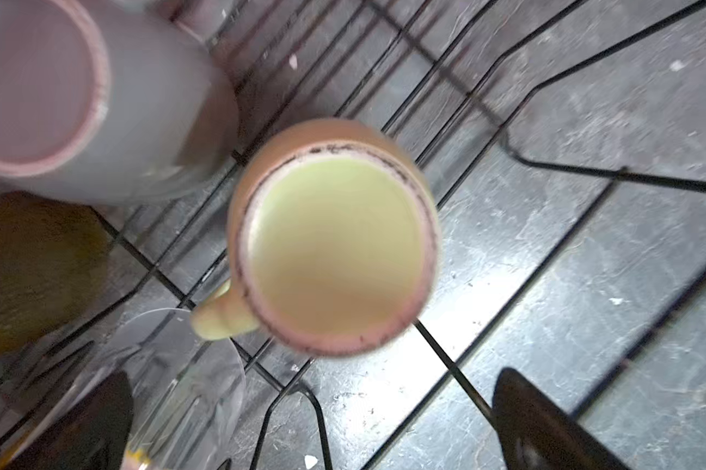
Q1. Were the wrist camera rolled upside down about its lens axis, would the grey mug at <65, 84> show up to the right or left of the cream mug at <336, 243>?
A1. right

Q2. Suppose the grey mug at <65, 84> stays put and the cream mug at <336, 243> gets nudged away from it. Seen from the camera, does the cream mug at <336, 243> slide left or right?
A2. right

